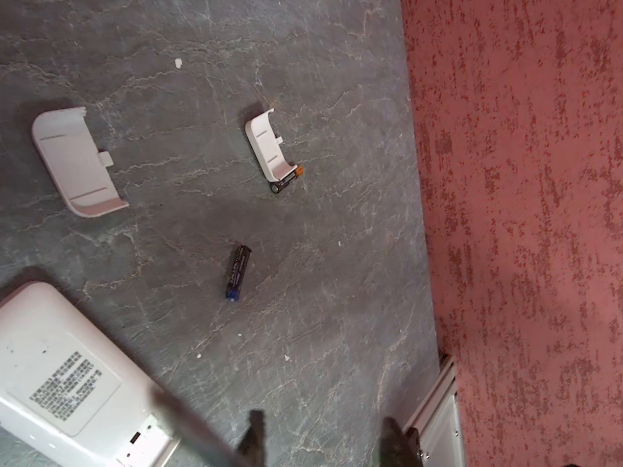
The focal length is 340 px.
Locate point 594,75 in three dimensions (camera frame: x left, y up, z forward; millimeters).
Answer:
(-416, 216, 497)

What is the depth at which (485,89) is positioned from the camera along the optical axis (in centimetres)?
58.6

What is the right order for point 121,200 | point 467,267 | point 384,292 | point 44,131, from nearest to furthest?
point 44,131, point 121,200, point 384,292, point 467,267

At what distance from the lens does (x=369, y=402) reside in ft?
1.425

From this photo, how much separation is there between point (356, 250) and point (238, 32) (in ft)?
0.832

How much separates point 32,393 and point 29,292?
0.045 m

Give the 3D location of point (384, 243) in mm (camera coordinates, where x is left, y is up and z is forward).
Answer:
(-107, -14, 496)

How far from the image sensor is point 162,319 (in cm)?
23.6

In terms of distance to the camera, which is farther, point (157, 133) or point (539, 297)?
point (539, 297)

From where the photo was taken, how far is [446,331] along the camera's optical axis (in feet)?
2.254

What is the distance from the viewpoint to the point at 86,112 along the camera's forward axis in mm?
211

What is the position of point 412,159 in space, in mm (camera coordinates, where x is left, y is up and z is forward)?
(-177, 119, 595)

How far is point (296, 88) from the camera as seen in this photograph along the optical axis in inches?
14.41

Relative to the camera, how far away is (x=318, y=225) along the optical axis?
37.9 centimetres

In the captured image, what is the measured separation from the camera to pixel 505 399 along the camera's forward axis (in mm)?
633

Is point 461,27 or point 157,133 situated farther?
point 461,27

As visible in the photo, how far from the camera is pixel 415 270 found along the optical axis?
1.870 feet

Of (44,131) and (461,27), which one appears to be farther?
(461,27)

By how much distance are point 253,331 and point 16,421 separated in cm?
15.9

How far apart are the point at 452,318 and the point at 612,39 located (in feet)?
1.581

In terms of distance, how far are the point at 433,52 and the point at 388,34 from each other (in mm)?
128

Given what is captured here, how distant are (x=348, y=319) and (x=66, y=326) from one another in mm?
290

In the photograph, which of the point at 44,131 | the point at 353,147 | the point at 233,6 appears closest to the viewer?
the point at 44,131
